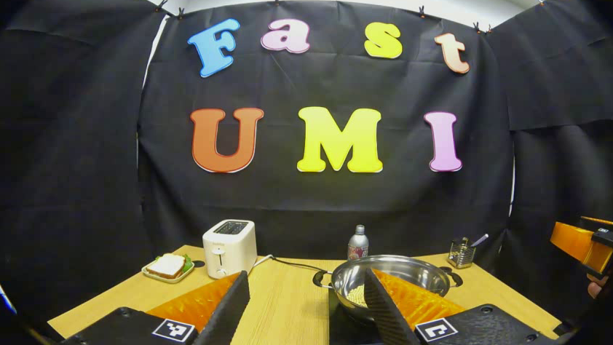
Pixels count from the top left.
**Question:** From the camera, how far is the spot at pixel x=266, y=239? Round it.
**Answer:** Looks like 35 in.

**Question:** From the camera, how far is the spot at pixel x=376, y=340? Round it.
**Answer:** Looks like 11 in.

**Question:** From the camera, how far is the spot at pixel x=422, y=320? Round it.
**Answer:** Looks like 3 in.

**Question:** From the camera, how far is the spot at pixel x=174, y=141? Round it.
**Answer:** Looks like 34 in.

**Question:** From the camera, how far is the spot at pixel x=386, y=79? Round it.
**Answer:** Looks like 36 in.

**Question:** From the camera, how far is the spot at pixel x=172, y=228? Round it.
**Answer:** Looks like 34 in.

